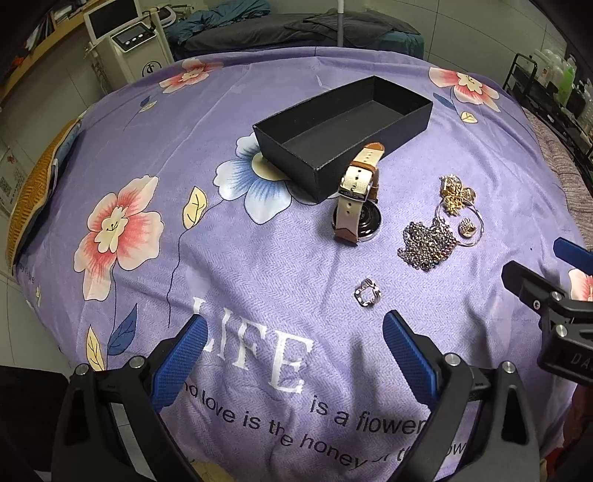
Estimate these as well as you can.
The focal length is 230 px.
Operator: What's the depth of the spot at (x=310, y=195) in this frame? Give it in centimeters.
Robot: 20.3 centimetres.
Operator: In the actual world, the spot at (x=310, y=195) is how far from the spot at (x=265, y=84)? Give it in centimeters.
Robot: 27.2 centimetres.
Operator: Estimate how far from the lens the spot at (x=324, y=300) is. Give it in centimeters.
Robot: 15.7 centimetres.
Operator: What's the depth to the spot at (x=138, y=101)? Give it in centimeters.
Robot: 37.4 centimetres.
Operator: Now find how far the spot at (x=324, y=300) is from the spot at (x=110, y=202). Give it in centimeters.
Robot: 29.4 centimetres.
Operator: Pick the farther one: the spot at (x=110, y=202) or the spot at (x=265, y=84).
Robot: The spot at (x=265, y=84).
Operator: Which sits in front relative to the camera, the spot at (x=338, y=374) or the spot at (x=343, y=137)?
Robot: The spot at (x=338, y=374).
